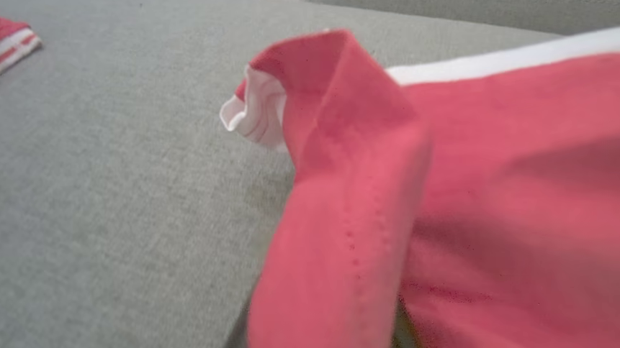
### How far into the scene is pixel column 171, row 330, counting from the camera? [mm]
108

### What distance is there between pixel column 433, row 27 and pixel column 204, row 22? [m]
0.150

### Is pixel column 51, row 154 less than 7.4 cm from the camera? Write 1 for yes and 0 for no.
0

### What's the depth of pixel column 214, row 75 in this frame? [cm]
19.3

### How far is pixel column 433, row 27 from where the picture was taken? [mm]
224

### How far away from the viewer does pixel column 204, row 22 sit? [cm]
24.1

